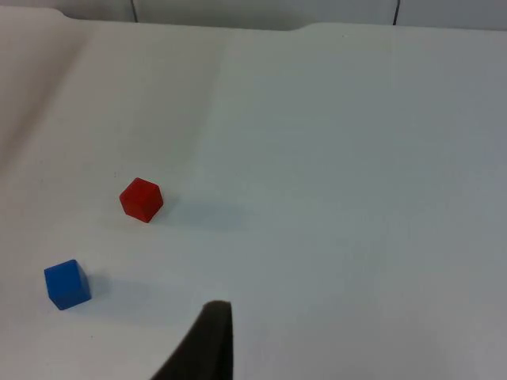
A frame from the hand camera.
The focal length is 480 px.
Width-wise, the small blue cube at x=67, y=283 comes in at 4 centimeters.
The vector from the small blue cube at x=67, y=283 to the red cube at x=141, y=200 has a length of 11 centimeters.
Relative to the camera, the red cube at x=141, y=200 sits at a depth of 48 centimeters.
